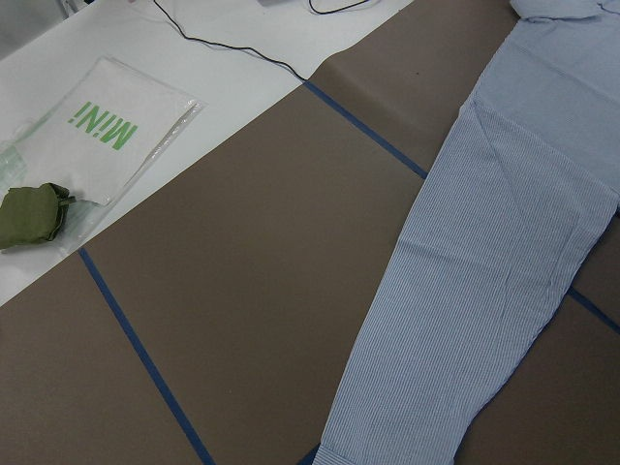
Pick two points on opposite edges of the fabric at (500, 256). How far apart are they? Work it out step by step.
Physical size ≈ 18.5 cm
Edge pixels: (411, 212), (566, 289)
Apparent size = √((566 - 411)² + (289 - 212)²) = 173 px
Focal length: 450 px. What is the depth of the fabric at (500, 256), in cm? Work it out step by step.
Distance from the camera = focal length × physical size / apparent size = 450 × 18.5 / 173 = 48.1 cm
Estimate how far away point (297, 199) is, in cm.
58.6
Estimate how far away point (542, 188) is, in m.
0.53
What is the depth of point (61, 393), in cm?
51.7
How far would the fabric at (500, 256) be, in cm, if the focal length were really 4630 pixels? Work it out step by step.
Distance from the camera = focal length × physical size / apparent size = 4630 × 18.5 / 173 = 495.1 cm
